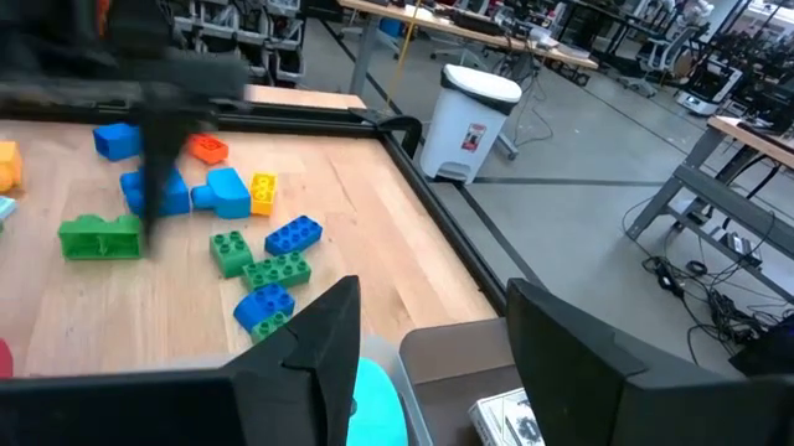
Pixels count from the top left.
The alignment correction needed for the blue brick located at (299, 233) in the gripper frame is 5.0 inches to the left and 4.6 inches down.
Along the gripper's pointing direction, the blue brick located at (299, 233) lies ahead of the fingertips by 13.3 inches.
